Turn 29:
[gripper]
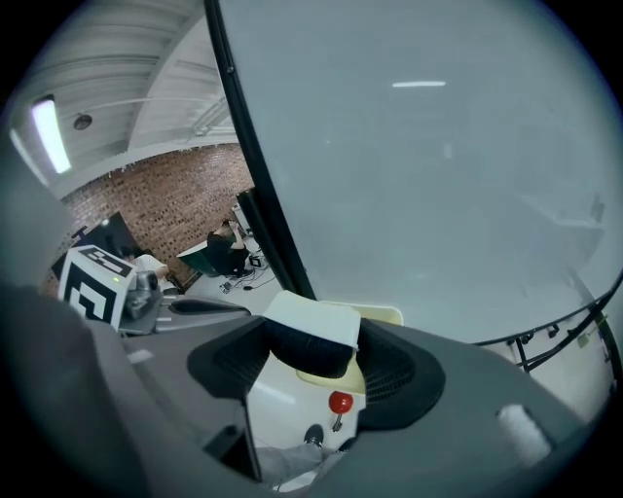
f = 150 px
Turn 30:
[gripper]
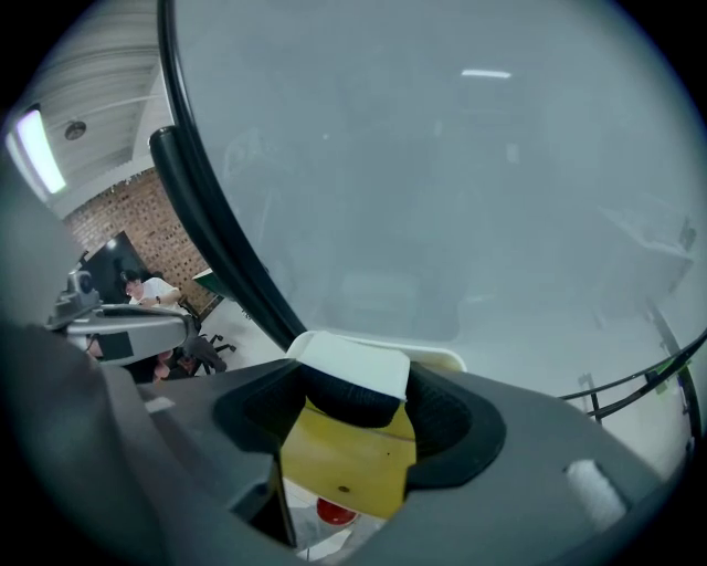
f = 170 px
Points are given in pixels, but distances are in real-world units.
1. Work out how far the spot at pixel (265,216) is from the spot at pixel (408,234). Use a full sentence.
The 3D distance between the spot at pixel (265,216) and the spot at pixel (408,234) comes to 2.5 inches.
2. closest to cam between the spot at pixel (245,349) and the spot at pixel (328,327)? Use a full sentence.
For the spot at pixel (245,349) versus the spot at pixel (328,327), closer to the camera is the spot at pixel (328,327).
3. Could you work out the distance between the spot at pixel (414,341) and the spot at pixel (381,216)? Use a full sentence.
As the crow flies, the spot at pixel (414,341) to the spot at pixel (381,216) is 3.1 inches.
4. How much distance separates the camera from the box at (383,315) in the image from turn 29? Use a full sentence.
The box at (383,315) in the image from turn 29 has a depth from the camera of 6.8 inches.
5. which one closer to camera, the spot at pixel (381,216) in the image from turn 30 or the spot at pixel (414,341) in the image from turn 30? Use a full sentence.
In the depth comparison of the spot at pixel (381,216) in the image from turn 30 and the spot at pixel (414,341) in the image from turn 30, the closer one is the spot at pixel (381,216) in the image from turn 30.
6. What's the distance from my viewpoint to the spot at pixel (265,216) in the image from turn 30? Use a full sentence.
The camera's distance to the spot at pixel (265,216) in the image from turn 30 comes out to 2.7 inches.
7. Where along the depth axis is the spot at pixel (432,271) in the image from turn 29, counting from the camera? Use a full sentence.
The spot at pixel (432,271) in the image from turn 29 lies at roughly 4.9 inches from the camera.
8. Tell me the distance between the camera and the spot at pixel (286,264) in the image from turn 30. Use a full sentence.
In camera coordinates, the spot at pixel (286,264) in the image from turn 30 has a depth of 3.4 inches.
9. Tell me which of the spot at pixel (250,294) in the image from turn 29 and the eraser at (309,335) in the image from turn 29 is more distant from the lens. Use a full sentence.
Between the spot at pixel (250,294) in the image from turn 29 and the eraser at (309,335) in the image from turn 29, the more distant from the lens is the spot at pixel (250,294) in the image from turn 29.
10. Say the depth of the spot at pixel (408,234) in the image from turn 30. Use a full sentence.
The spot at pixel (408,234) in the image from turn 30 sits 2.3 inches from the camera.
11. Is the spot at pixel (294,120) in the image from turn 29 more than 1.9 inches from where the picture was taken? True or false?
True
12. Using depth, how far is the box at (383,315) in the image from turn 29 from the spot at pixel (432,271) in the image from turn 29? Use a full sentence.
The real-world distance between the box at (383,315) in the image from turn 29 and the spot at pixel (432,271) in the image from turn 29 is approximately 3.4 inches.
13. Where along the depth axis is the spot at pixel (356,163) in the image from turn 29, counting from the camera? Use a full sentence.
The spot at pixel (356,163) in the image from turn 29 lies at roughly 3.8 inches from the camera.
